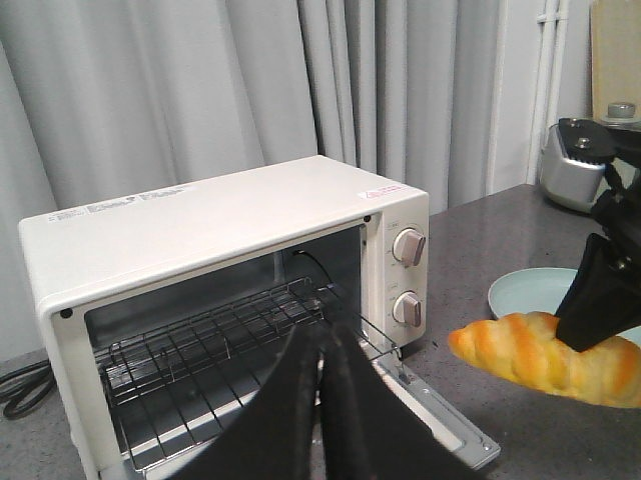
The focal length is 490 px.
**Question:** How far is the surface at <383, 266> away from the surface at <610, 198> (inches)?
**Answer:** 8.9 inches

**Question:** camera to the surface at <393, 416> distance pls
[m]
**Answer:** 0.075 metres

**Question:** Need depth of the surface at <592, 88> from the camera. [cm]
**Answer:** 109.2 centimetres

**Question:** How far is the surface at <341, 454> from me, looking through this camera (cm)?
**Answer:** 7.0 centimetres

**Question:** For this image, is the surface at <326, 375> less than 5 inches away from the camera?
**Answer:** yes

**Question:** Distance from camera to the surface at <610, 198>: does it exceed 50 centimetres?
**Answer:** no

